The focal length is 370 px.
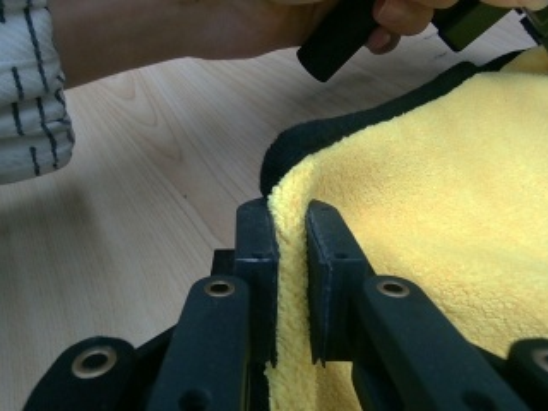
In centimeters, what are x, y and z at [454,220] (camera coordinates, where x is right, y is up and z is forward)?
(7.0, -0.6, 14.8)

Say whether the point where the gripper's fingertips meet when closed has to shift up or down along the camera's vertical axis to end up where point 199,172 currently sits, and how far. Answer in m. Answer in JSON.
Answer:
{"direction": "up", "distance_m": 0.027}

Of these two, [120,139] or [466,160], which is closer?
[466,160]

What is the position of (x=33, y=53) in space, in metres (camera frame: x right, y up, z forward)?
(-0.093, 0.058, 0.136)

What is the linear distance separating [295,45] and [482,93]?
101mm

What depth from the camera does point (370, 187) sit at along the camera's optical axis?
15.3cm

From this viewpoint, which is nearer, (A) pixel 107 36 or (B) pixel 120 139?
(A) pixel 107 36

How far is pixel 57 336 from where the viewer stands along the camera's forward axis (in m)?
0.15

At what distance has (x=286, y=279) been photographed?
3.47 inches

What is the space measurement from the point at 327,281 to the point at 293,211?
28mm

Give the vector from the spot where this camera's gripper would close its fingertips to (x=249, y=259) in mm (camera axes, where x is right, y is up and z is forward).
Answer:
(-7, -3, -37)

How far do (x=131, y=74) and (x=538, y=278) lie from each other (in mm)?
274

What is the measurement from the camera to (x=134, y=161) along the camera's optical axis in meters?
0.21

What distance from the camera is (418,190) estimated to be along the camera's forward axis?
0.517ft

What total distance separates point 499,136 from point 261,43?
0.405 feet

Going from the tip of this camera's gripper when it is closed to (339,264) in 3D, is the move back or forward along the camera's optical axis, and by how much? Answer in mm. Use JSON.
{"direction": "back", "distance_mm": 38}

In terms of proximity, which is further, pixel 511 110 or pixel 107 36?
pixel 511 110

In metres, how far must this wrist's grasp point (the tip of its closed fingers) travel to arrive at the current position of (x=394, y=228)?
0.05

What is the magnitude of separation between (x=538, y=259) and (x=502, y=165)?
5.9cm

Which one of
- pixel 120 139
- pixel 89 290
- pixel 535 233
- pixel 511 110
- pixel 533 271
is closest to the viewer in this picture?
pixel 533 271

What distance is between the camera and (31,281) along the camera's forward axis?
16.8cm

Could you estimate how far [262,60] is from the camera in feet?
0.87

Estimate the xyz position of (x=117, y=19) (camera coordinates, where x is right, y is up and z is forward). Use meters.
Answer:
(-0.068, 0.081, 0.157)

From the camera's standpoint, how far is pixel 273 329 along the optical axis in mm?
79

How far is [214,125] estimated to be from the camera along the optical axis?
0.739 feet

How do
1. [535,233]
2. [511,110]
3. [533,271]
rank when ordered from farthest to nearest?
[511,110] → [535,233] → [533,271]

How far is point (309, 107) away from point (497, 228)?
4.88 inches
